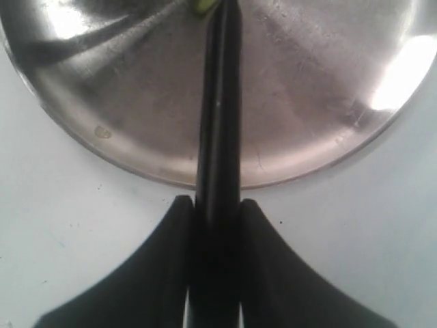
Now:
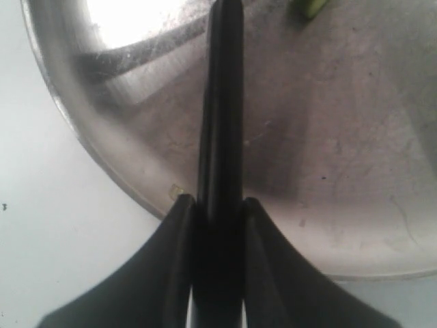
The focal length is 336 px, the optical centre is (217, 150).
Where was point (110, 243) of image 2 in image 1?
[54, 185]
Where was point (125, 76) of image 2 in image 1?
[73, 60]
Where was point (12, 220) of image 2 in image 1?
out of view
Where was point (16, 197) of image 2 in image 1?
out of view
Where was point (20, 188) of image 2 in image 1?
out of view
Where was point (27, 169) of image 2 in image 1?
out of view
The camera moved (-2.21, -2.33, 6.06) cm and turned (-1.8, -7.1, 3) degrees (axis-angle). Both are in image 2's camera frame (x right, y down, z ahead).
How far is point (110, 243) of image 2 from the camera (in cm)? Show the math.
In image 1: (54, 185)
Lens distortion: small
Corrected for the turn = (54, 185) rotated by (1.8, 7.1, -3) degrees = (105, 180)
Shift in y = 180 - 243 = -63 px
Pixels from centre = 180 - 150 = 30 px
Depth = (focal length · move down - pixels from centre · move ahead) / shift = (336 · (-2.33) - 30 · 6.06) / (-63) = (-782.88 - 181.8) / (-63) = -964.68 / (-63) = 15.3 cm
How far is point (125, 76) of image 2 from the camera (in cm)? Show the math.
In image 1: (73, 60)
Lens distortion: small
Corrected for the turn = (73, 60) rotated by (1.8, 7.1, -3) degrees = (115, 59)
Shift in y = 59 - 76 = -17 px
Pixels from centre = 59 - 150 = -91 px
Depth = (focal length · move down - pixels from centre · move ahead) / shift = (336 · (-2.33) - (-91) · 6.06) / (-17) = (-782.88 - (-551.46)) / (-17) = -231.42 / (-17) = 13.6 cm
